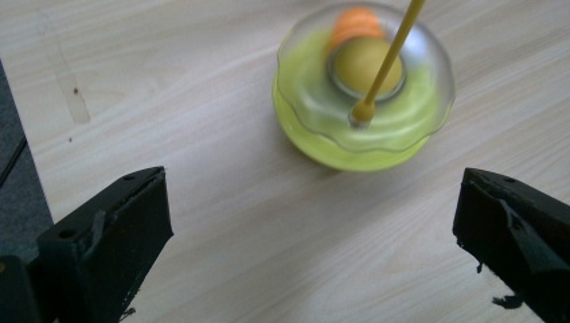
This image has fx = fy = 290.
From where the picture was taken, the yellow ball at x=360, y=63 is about 0.134 meters away.
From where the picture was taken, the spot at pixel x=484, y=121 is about 0.200 meters away.
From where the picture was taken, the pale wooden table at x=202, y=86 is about 0.190 meters away.
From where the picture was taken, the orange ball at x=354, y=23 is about 0.147 meters away.
